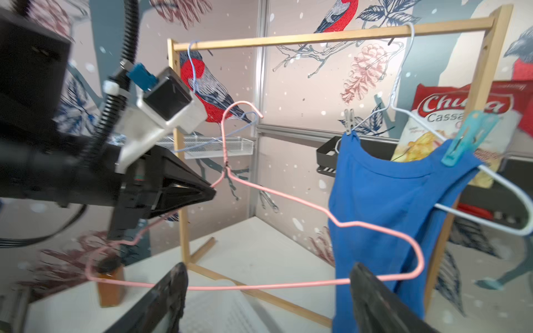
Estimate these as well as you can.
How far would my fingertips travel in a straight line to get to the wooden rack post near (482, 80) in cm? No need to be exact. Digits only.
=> 39
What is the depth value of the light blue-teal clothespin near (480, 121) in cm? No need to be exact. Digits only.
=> 18
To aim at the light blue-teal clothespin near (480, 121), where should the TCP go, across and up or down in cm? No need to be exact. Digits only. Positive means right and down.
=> (21, -4)
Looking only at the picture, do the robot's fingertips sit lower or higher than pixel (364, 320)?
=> higher
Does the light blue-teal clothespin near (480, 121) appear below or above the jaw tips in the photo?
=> above
